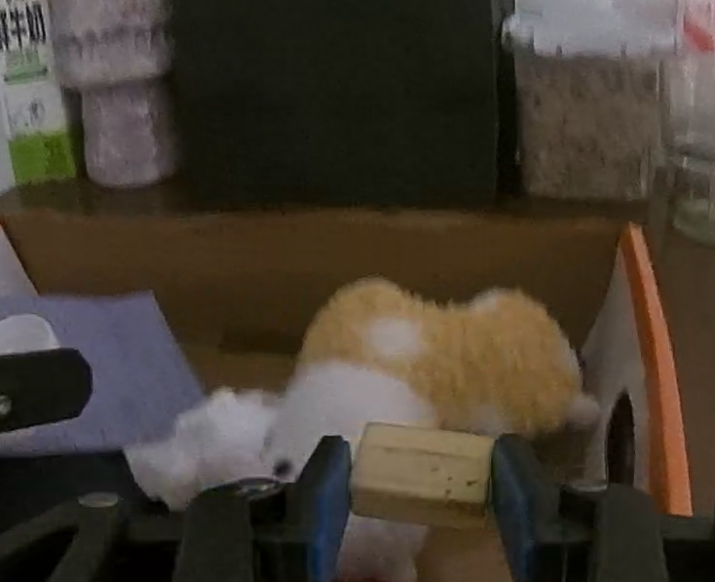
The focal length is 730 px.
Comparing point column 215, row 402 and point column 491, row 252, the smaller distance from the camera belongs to point column 215, row 402.
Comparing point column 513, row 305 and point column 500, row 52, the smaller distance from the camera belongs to point column 513, row 305.
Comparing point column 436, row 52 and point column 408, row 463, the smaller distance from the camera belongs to point column 408, row 463.
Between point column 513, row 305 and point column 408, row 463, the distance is 14 centimeters.
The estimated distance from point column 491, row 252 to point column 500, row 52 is 23 centimeters.
